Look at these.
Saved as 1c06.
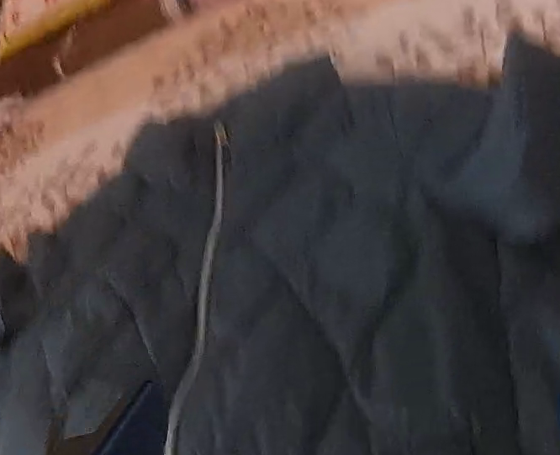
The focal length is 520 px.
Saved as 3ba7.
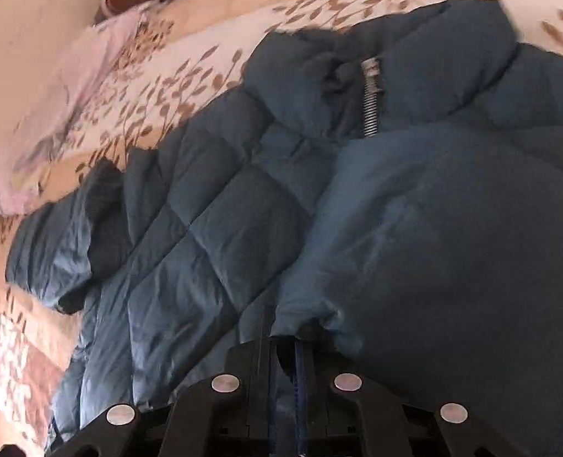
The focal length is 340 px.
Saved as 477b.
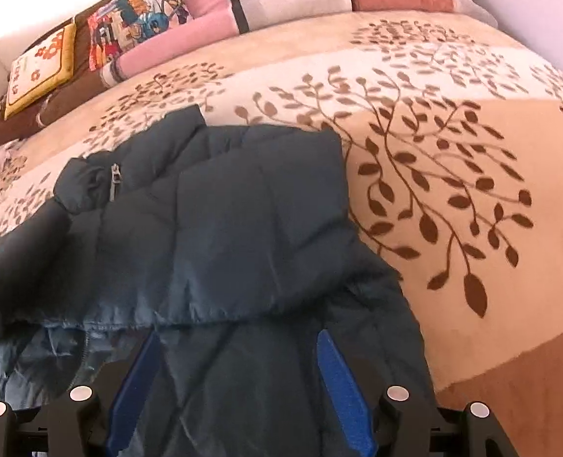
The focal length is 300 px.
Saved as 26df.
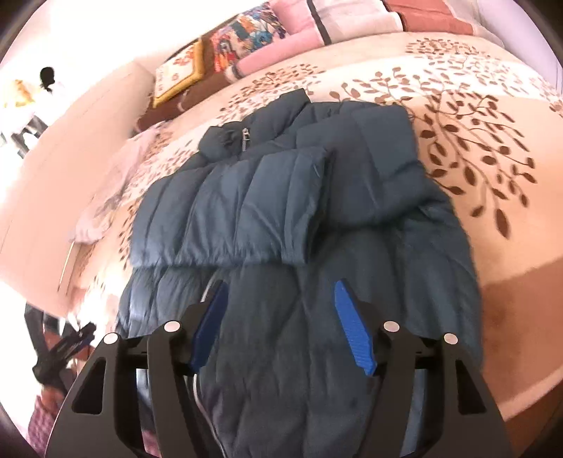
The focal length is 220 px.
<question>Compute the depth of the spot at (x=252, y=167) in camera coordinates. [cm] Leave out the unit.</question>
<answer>26.3</answer>
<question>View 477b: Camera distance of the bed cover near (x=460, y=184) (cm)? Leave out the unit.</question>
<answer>27.1</answer>
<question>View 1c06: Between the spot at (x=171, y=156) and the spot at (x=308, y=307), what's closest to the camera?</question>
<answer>spot at (x=308, y=307)</answer>
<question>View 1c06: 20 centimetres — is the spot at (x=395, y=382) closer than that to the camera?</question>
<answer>nope</answer>
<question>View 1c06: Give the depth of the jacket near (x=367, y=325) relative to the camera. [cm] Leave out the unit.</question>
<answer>30.9</answer>
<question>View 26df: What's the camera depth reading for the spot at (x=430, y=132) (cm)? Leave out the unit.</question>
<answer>23.5</answer>
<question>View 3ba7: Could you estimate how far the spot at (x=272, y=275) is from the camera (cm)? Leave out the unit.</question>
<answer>21.4</answer>
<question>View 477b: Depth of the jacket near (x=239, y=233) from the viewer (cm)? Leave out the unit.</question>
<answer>23.2</answer>
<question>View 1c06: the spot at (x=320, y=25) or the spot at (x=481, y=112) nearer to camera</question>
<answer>spot at (x=481, y=112)</answer>
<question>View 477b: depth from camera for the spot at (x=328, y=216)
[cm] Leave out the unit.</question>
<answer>22.5</answer>
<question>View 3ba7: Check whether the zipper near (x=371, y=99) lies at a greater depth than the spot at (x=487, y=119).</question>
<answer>yep</answer>
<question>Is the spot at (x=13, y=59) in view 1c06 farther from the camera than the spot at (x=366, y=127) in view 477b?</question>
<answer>yep</answer>
